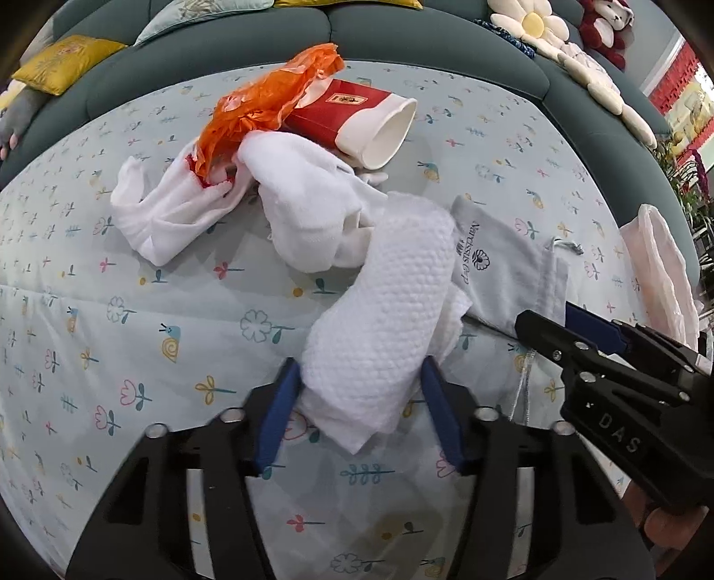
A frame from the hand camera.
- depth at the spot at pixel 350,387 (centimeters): 10.2
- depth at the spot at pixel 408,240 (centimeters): 11.1
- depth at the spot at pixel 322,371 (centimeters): 10.4
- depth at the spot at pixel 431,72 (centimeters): 24.9
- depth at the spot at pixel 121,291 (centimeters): 12.2
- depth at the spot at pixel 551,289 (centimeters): 14.7
